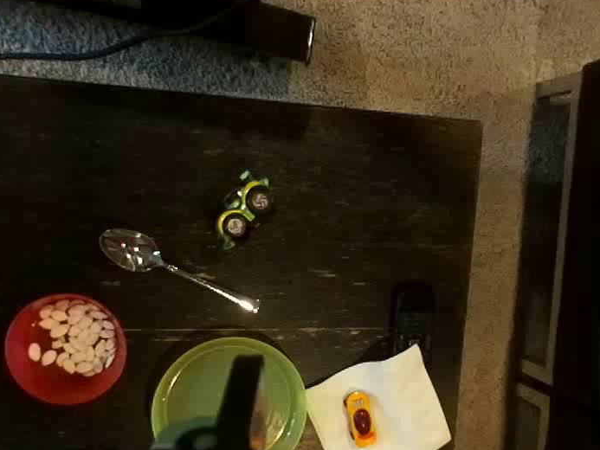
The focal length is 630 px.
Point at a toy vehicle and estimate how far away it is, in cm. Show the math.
Pixel: (358, 410)
Endpoints: (354, 391), (365, 446)
Size in the image = √((365 − 354)² + (446 − 391)²) = 56 px
Actual size ≈ 7.3 cm
Depth = focal length × actual size / size in the image = 630 × 7.3 / 56 = 82.1 cm
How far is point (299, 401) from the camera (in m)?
0.78
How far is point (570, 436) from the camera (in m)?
1.14
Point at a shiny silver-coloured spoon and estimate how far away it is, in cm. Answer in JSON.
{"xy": [127, 246], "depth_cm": 70.5}
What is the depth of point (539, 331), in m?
1.27
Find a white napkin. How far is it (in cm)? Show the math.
Pixel: (408, 417)
Endpoints: (321, 443), (434, 392)
Size in the image = √((434 − 321)² + (443 − 392)²) = 124 px
Actual size ≈ 16.1 cm
Depth = focal length × actual size / size in the image = 630 × 16.1 / 124 = 81.8 cm
